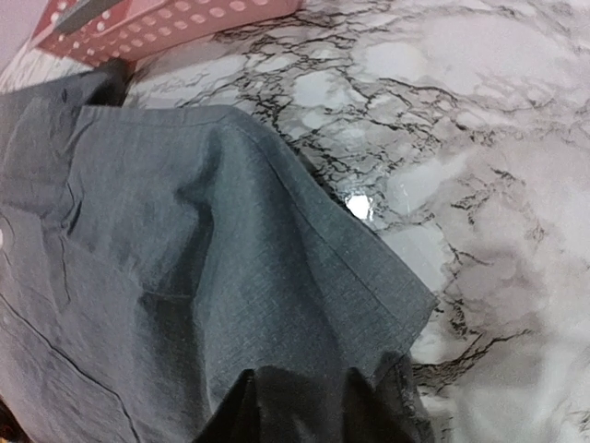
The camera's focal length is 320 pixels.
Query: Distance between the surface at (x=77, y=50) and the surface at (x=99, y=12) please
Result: 8.0 cm
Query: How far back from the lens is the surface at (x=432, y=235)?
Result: 12.5 cm
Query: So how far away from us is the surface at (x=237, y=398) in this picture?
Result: 7.3 cm
